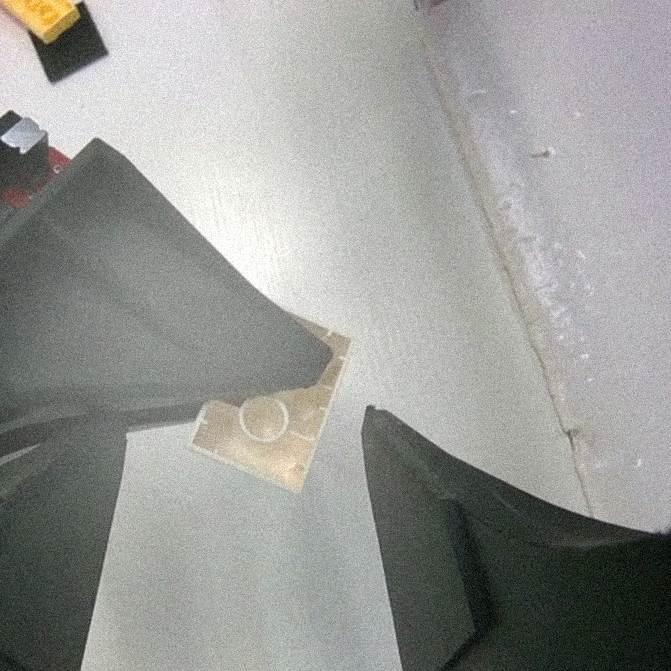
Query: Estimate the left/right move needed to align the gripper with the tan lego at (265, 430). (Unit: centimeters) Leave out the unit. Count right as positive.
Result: 0.6
